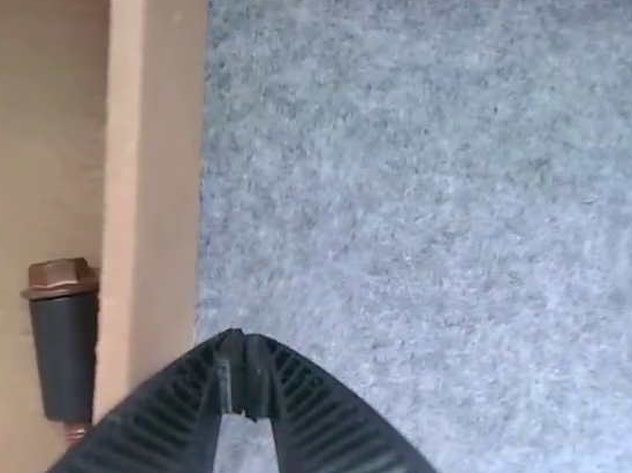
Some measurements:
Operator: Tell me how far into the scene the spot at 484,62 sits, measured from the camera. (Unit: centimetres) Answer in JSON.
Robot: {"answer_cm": 16.4}
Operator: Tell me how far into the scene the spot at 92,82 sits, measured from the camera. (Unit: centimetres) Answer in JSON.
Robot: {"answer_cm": 16.0}
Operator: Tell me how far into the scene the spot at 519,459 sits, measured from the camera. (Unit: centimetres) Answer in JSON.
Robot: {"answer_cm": 16.8}
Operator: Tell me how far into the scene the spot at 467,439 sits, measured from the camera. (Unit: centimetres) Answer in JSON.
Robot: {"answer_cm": 16.7}
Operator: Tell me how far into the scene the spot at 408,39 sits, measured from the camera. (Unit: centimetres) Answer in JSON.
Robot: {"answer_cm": 16.3}
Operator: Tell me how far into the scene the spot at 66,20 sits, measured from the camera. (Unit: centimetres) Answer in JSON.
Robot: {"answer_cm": 15.9}
